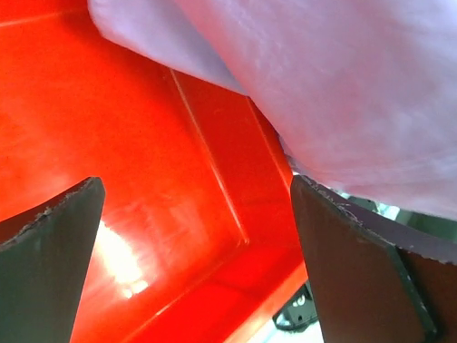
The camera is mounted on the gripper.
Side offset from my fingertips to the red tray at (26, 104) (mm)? left: 125 mm
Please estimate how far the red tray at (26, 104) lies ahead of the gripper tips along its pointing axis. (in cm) 10.8 cm
